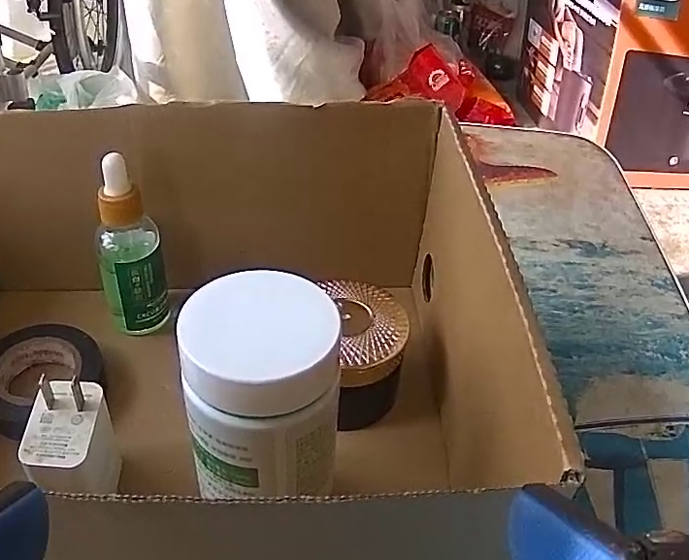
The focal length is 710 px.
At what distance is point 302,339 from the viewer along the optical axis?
228 millimetres

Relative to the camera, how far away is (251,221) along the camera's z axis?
0.382 metres

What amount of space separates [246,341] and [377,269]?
0.618 ft

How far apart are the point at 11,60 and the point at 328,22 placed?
2.108ft

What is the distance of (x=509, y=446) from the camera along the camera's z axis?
23.7cm

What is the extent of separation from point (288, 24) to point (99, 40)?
0.475 m

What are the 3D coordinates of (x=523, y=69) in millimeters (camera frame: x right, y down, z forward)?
(450, -524, 1725)

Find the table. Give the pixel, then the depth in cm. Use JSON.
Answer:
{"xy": [636, 330], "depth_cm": 40.7}

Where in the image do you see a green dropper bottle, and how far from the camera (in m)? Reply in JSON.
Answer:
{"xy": [131, 262], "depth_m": 0.352}

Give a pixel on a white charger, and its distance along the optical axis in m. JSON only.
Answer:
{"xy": [68, 442], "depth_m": 0.266}

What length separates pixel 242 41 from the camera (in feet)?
4.443

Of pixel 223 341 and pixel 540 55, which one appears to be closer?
pixel 223 341

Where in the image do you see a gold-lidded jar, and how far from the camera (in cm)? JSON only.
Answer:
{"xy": [369, 349], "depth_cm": 31.7}

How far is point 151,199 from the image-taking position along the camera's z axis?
14.56 inches

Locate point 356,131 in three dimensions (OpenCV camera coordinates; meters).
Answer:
(0.007, -0.073, 0.355)

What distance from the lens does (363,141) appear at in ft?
1.176

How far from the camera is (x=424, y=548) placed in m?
0.193

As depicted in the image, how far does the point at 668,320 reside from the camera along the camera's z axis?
0.416 metres

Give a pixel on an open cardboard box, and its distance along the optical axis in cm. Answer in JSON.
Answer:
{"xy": [500, 272], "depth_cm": 25.6}

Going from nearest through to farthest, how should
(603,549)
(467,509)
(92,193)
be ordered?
(603,549)
(467,509)
(92,193)

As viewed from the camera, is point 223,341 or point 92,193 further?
point 92,193

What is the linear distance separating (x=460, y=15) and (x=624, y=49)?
2.360 ft

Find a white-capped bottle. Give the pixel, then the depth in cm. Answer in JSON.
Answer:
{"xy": [259, 388], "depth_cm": 21.6}
